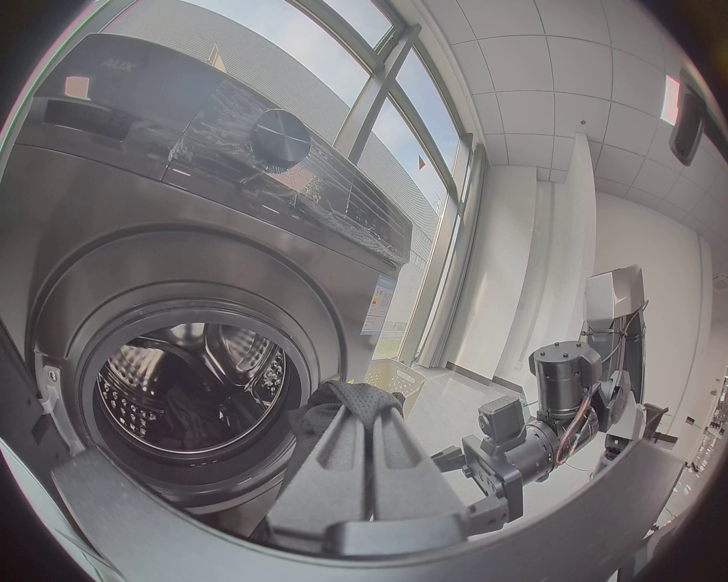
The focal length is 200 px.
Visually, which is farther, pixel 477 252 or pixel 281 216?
pixel 477 252

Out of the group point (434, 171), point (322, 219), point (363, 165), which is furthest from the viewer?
point (434, 171)

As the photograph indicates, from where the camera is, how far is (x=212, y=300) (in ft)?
0.529

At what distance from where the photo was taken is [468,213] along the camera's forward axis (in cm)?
204.8

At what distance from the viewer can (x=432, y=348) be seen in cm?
206.9

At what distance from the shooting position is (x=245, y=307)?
0.188 meters

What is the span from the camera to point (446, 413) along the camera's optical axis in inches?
47.53

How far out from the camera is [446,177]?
5.783 ft

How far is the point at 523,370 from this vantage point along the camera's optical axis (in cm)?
190.1

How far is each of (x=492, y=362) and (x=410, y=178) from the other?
216.9 cm

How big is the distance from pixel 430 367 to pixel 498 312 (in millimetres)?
1031

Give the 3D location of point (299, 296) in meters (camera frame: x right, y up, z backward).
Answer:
(-0.079, -0.008, -0.236)

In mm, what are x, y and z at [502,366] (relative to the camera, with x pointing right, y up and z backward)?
(1741, -961, -2052)

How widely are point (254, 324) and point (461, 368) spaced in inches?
101.44

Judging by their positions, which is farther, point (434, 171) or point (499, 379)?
point (499, 379)

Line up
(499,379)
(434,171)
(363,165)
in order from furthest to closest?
(499,379)
(434,171)
(363,165)

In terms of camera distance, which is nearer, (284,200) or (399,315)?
(284,200)

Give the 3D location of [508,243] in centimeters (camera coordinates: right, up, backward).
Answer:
(172.6, 55.8, -199.6)

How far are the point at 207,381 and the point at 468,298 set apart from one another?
8.151 feet

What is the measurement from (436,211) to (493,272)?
1.001 metres

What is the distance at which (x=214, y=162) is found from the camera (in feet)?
0.394

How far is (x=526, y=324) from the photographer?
193.7cm

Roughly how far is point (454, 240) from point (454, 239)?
1.0cm
